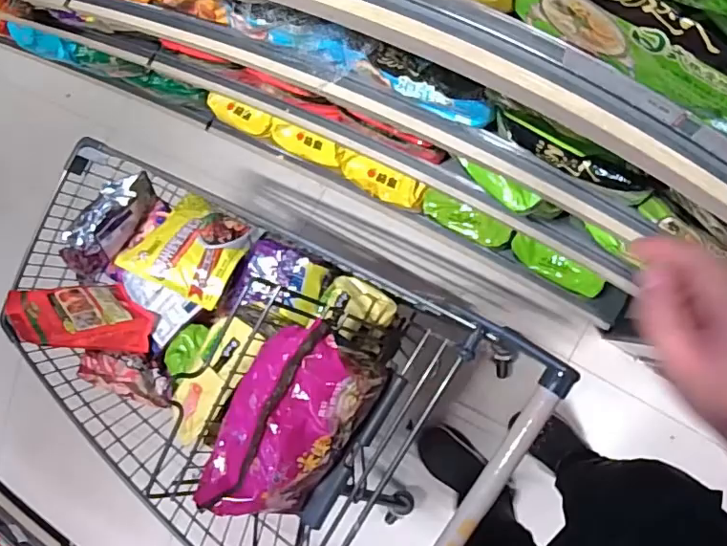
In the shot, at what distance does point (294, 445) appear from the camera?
2.224 feet

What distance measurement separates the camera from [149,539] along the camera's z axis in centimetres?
152.3

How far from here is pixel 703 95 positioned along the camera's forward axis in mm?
322

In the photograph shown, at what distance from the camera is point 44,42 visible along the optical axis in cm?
132.6

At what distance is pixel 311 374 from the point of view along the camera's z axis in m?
0.669

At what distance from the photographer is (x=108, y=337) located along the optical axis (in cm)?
90.7
